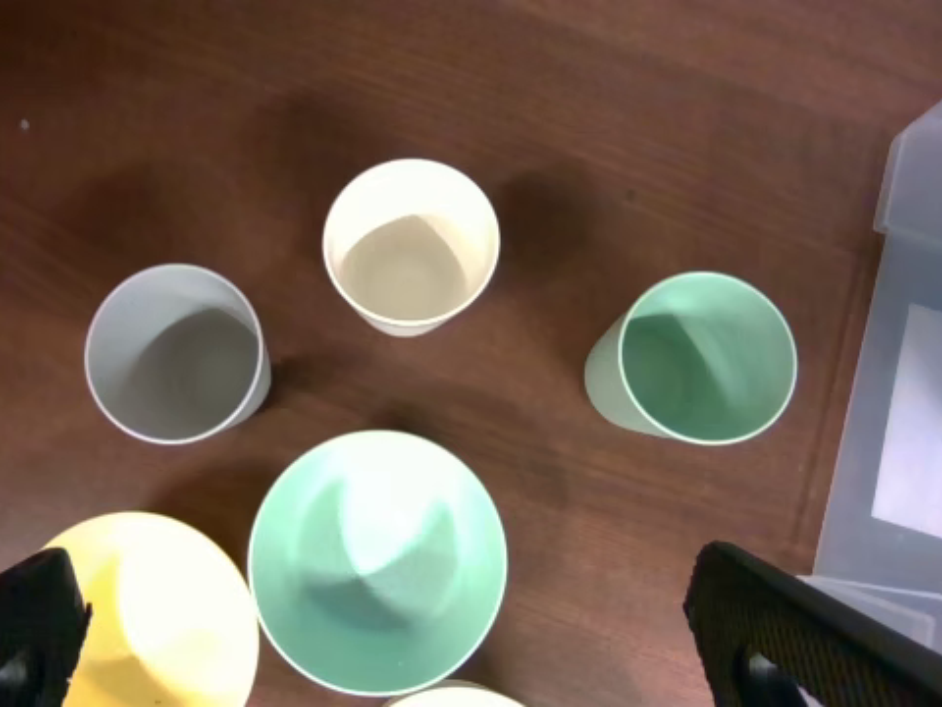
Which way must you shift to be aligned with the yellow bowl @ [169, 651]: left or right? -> Left.
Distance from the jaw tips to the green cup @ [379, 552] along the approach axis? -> 188 millimetres.
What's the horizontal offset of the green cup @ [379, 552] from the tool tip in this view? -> Left by 6 millimetres.
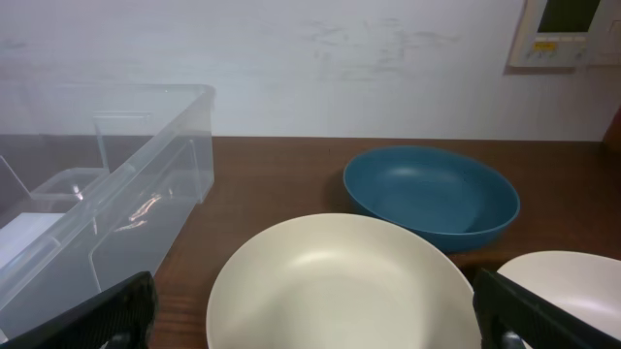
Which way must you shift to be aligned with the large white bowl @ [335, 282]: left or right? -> Right.
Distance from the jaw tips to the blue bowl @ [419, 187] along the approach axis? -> 336 millimetres.
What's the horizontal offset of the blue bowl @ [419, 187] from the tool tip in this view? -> Right by 160 millimetres.
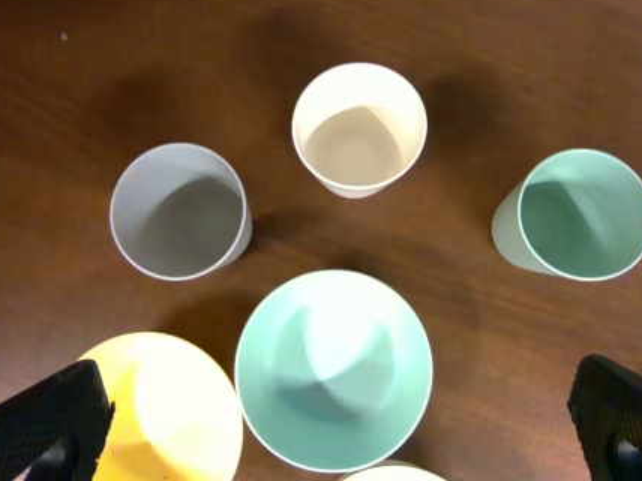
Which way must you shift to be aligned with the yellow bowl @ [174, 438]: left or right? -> Left.
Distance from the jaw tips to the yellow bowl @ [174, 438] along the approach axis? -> 158 millimetres.
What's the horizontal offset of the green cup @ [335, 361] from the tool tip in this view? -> Left by 6 millimetres.
